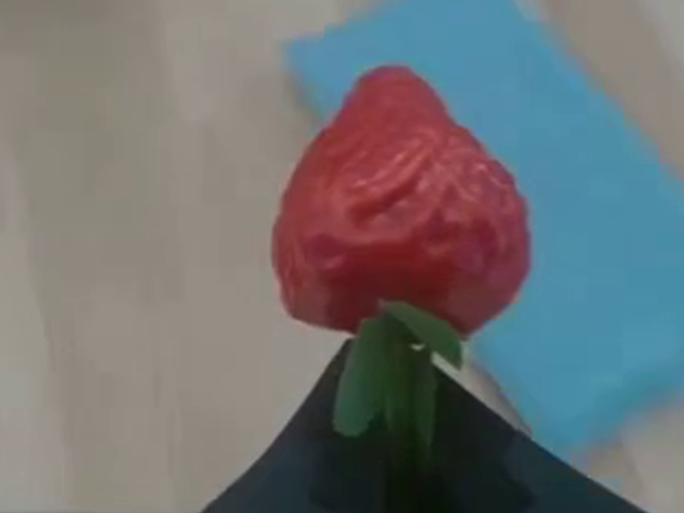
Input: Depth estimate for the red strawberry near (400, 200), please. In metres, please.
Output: Depth: 0.086 metres.
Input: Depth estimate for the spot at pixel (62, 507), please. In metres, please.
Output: Depth: 0.314 metres.
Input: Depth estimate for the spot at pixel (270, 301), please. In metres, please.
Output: Depth: 0.331 metres.
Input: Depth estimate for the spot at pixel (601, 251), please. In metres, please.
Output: Depth: 0.306 metres.
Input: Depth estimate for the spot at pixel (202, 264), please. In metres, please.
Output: Depth: 0.343 metres.
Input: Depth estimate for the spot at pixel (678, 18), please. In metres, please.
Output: Depth: 0.346 metres.
